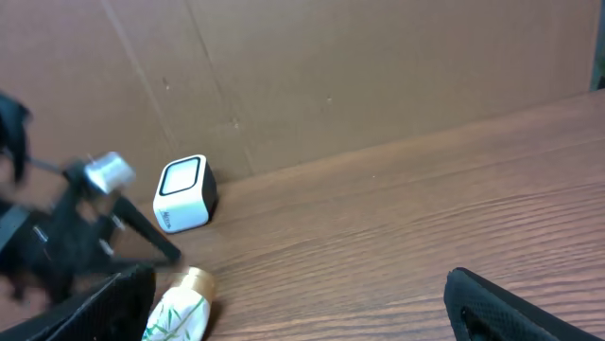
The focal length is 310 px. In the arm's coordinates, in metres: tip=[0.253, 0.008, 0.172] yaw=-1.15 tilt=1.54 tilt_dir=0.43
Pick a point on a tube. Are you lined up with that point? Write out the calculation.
Tube: at (178, 313)
Going straight down, the gripper lands: below the picture
Error right in the picture ≈ -0.161 m
Error up in the picture ≈ 0.128 m
Picture right, in the arm's axes = (cos(yaw), sin(yaw)) = (cos(-1.15), sin(-1.15)) = (0.408, -0.913)
Picture up, in the arm's axes = (-sin(yaw), cos(yaw)) = (0.913, 0.408)
Move = error right · picture right + error up · picture up = -0.161 · (0.408, -0.913) + 0.128 · (0.913, 0.408) = (0.051, 0.199) m
Goal = tip + move = (0.253, 0.008) + (0.051, 0.199) = (0.304, 0.207) m
Distance to move = √(0.051² + 0.199²) = 0.205 m
Lined up (within 0.02 m)? 0.205 ≥ 0.02, so no
